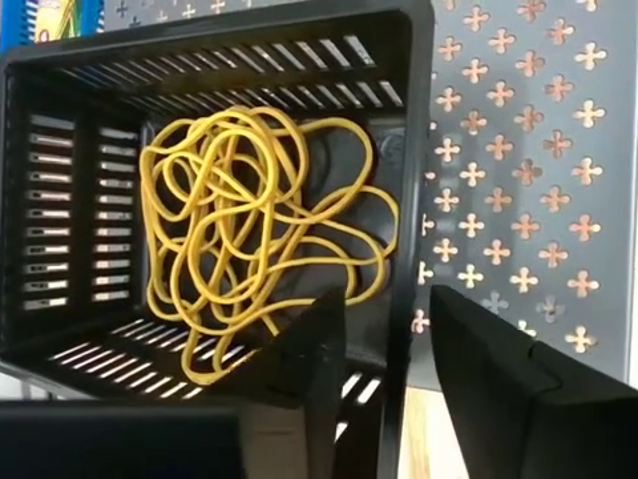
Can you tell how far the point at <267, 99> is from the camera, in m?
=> 0.147 meters
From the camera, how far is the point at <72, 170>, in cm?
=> 17.5 centimeters
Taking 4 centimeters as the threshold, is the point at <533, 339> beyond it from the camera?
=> yes
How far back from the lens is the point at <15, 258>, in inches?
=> 6.4 inches
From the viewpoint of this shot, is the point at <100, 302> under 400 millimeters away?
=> yes
